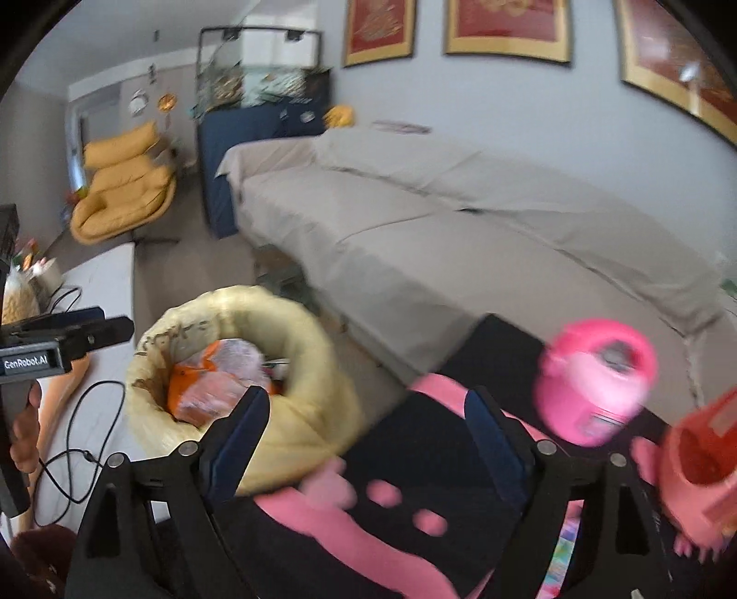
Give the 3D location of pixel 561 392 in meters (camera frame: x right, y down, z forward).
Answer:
(0.178, 0.073, 0.207)

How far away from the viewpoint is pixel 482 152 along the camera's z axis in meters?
0.931

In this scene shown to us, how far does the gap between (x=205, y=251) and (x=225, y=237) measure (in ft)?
0.671

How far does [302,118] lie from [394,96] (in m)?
0.604

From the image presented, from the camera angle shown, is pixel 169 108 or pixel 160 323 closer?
pixel 160 323

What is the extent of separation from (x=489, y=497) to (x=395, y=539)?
84mm

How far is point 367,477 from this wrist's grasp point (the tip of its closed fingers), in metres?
0.115

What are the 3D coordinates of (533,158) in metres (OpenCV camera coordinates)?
(0.735, -0.679, 0.952)

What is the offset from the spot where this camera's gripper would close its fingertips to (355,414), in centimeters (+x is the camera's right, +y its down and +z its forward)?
(-1.2, 6.5, 13.9)

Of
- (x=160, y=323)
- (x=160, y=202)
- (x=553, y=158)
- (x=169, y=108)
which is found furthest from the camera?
(x=169, y=108)

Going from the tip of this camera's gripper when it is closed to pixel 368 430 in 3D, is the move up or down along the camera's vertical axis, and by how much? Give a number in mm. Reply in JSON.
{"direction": "down", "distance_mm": 67}

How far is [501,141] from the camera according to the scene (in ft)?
3.382

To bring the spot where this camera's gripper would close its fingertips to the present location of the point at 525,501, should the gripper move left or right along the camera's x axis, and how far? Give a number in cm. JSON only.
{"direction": "right", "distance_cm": 4.1}

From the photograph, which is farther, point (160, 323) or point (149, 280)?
point (149, 280)

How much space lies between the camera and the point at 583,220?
0.712 m

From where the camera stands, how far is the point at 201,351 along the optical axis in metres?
0.327

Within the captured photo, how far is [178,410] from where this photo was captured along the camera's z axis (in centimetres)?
21.0

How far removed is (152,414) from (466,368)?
322 mm

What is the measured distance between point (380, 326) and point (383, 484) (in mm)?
590

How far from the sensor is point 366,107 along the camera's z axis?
1554mm

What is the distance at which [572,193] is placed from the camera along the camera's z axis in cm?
71.5

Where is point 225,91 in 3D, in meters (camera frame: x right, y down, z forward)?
(-0.962, -1.498, 1.301)

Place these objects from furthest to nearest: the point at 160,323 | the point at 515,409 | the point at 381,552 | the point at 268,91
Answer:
the point at 268,91
the point at 160,323
the point at 515,409
the point at 381,552

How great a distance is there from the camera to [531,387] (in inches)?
10.58

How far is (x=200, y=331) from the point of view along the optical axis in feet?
1.059

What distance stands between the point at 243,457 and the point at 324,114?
2.111m
